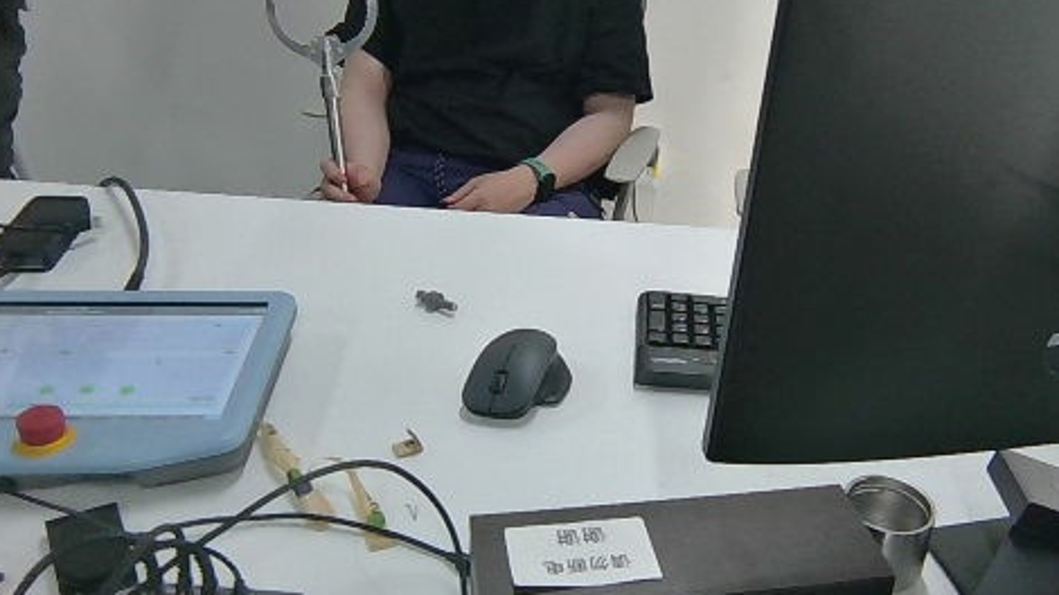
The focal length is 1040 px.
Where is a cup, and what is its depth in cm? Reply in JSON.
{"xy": [895, 510], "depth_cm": 66.8}
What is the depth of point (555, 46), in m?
1.650
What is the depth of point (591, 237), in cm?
107.6
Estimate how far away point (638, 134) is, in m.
1.730
